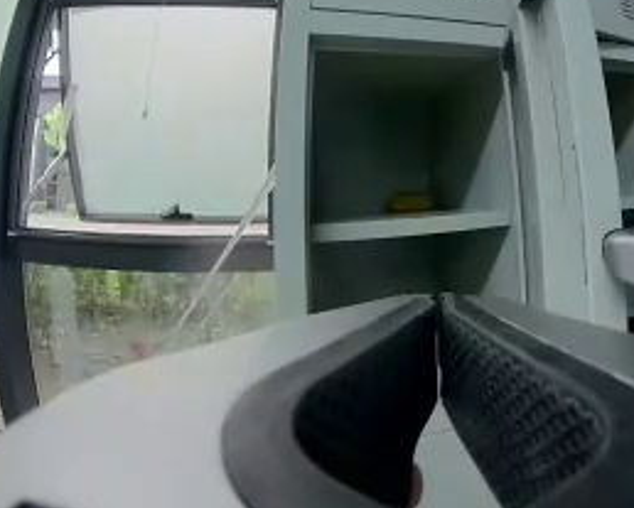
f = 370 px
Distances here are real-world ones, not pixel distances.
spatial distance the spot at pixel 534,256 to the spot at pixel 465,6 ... 33 cm
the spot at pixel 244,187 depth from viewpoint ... 136 cm
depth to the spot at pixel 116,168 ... 136 cm
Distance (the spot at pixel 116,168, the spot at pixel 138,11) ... 56 cm
